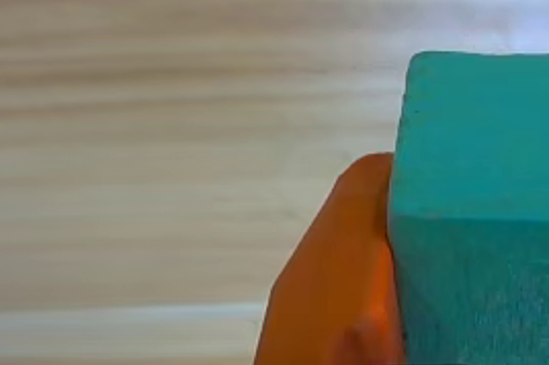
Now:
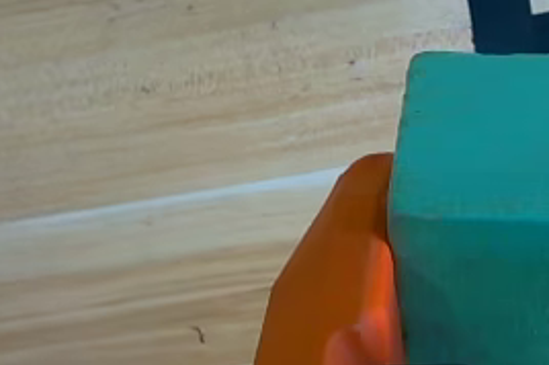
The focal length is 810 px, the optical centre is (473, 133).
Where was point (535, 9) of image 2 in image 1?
out of view
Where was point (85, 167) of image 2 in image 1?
[215, 269]
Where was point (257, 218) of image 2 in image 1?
hidden
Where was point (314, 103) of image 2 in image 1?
hidden
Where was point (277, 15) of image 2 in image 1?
hidden
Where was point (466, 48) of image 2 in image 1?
out of view
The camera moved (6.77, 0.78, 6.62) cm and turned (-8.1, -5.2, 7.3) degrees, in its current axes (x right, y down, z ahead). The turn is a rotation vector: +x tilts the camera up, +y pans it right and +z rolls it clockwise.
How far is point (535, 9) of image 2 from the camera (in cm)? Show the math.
Same point in image 1: out of view, so can't triangulate
Depth by eye ≈ 26.2 cm
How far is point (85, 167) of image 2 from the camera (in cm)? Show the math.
Same point in image 1: (215, 269)
Lens distortion: small
Without the rotation = (215, 269) rotated by (8.1, 5.2, -7.3) degrees = (309, 177)
Parallax in x = 309 − 85 = 224 px
Pixels from centre = 309 − 473 = -164 px
Depth = (focal length × move right − pixels from centre × move ahead) ÷ parallax = (810 × 6.77 − (-164) × 6.62) ÷ 224 = (5483.7 − (-1085.68)) ÷ 224 = 6569.38 ÷ 224 = 29.3 cm
